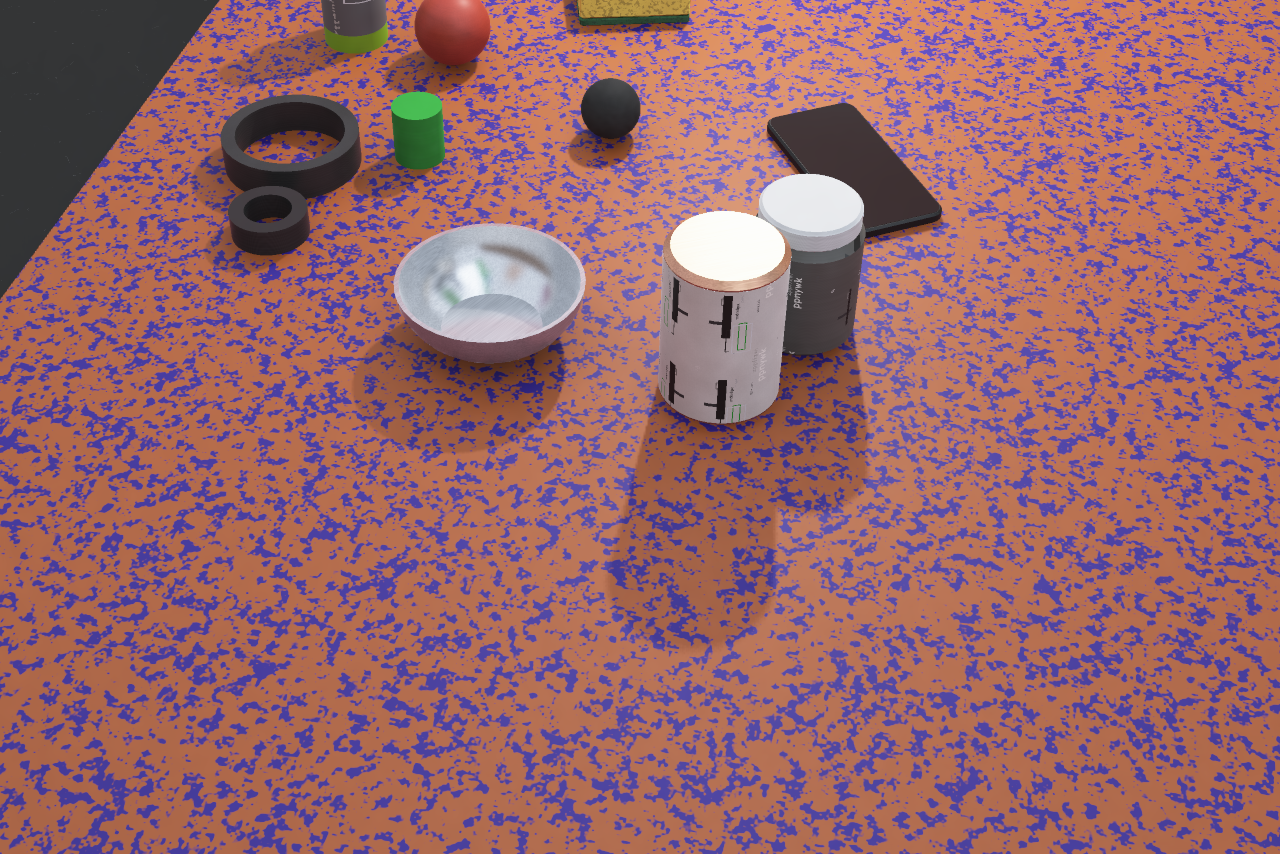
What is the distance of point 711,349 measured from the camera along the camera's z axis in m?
1.066

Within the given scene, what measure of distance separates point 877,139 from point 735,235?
0.971 ft

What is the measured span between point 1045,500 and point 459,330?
0.376 metres

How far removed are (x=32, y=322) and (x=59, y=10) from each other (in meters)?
2.212

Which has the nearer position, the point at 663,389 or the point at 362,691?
the point at 362,691

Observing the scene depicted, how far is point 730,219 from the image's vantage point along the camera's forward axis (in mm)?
1078

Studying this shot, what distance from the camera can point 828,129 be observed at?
1331mm

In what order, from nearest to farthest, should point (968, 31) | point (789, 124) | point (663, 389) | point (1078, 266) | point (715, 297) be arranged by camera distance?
point (715, 297) < point (663, 389) < point (1078, 266) < point (789, 124) < point (968, 31)

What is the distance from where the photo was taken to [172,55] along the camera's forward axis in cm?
309.0

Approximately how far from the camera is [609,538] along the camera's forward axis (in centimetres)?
104.0

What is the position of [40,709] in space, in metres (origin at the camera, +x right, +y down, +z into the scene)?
(-0.306, 0.144, 0.944)

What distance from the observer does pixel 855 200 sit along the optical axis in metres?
1.116

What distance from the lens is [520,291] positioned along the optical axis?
1.190m

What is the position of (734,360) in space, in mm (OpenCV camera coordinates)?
(55, -39, 1071)

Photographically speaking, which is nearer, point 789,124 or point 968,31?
point 789,124

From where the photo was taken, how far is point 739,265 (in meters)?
1.047

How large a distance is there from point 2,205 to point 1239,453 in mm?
2155
